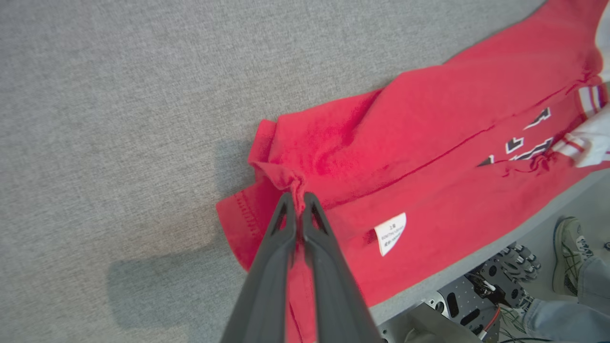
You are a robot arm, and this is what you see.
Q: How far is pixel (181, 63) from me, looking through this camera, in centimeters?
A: That's 13.0 centimeters.
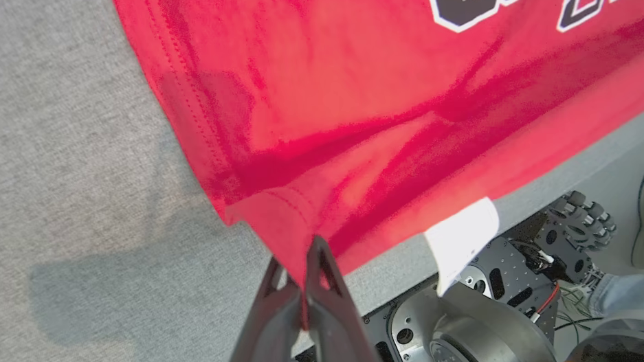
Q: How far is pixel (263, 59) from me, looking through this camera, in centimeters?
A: That's 15.1 centimeters.
